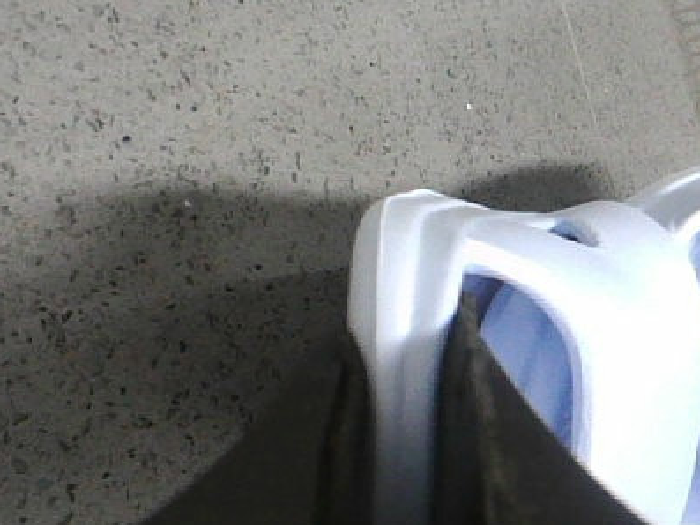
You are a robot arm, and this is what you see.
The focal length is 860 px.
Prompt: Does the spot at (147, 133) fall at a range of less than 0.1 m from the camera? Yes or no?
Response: No

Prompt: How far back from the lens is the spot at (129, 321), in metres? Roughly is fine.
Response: 0.21

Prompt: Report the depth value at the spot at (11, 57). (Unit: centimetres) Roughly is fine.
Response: 20

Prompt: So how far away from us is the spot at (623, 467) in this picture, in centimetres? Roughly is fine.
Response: 16

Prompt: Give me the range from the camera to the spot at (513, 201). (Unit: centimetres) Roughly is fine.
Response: 34

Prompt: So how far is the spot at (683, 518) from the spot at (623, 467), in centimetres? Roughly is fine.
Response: 5

